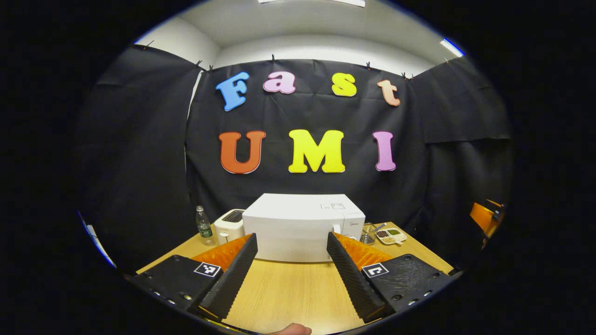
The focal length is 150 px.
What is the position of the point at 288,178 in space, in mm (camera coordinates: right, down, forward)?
(-46, 62, 903)

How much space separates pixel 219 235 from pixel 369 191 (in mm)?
866

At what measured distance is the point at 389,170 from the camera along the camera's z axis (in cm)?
84.5

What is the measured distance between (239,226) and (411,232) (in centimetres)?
121.7

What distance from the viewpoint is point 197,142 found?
0.831 meters

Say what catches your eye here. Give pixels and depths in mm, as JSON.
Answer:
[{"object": "microwave", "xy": [303, 228], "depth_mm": 422}]

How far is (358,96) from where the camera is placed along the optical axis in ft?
2.874

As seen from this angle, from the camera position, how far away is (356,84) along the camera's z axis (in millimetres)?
875

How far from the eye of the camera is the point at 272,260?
1.481ft

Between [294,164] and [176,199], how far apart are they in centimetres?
82.8

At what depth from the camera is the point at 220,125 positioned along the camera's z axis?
86.8 centimetres

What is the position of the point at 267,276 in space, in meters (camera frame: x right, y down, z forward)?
(-0.094, 0.400, 0.364)

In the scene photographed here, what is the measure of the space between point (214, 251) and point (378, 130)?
3.424 feet

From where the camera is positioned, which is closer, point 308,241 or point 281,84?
point 308,241

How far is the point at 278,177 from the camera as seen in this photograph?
90.0 centimetres

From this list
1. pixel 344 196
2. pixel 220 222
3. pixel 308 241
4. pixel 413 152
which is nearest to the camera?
pixel 308 241

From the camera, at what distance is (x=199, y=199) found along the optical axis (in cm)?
85.7
